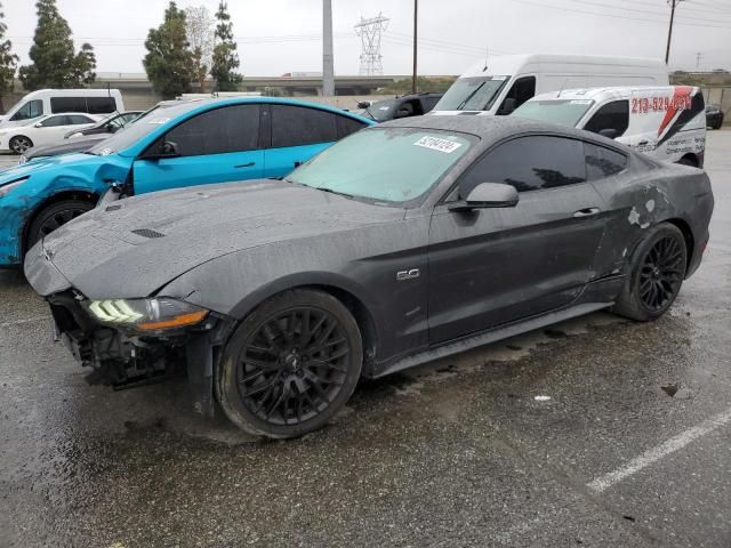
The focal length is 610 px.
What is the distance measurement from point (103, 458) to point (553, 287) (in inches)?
104

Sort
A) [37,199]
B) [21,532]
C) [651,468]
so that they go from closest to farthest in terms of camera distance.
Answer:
[21,532] < [651,468] < [37,199]

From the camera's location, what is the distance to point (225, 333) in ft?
8.52

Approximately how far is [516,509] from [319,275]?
127cm

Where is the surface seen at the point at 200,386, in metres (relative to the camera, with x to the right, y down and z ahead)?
(-0.71, 0.49, 2.65)

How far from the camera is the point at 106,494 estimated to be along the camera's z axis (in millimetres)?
2498

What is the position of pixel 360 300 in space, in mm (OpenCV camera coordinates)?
(-25, 128, 2936)

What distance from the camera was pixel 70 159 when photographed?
5637 millimetres

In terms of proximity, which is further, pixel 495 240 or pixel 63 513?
pixel 495 240

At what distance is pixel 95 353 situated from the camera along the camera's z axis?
269cm

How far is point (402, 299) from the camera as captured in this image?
3076mm

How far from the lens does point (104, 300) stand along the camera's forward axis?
101 inches

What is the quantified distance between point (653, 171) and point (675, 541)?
2.82 metres

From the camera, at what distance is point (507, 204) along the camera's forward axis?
314 cm

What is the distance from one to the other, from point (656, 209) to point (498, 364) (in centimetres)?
160

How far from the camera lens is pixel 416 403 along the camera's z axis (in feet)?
10.7

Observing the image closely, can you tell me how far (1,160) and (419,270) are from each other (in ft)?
59.8

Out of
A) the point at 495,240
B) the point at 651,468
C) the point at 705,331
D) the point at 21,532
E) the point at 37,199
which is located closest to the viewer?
the point at 21,532

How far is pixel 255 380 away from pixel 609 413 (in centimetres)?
182

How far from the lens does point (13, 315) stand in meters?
4.63

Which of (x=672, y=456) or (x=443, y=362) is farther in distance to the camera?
(x=443, y=362)

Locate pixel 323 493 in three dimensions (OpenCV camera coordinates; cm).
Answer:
(-17, 90, 251)

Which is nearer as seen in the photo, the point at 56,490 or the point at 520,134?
the point at 56,490
